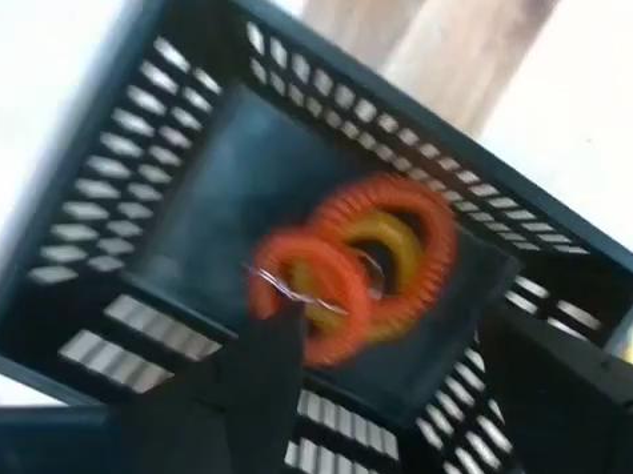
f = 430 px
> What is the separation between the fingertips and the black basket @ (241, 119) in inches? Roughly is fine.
Around 4 in to the black basket @ (241, 119).
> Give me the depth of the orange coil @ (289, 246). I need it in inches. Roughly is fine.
The depth is 5 in.
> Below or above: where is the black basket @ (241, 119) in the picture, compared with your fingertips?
In the picture, the black basket @ (241, 119) is above the fingertips.
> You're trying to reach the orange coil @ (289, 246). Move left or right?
Left, I think.
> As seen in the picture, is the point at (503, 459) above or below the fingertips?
The point at (503, 459) appears below the fingertips in the picture.
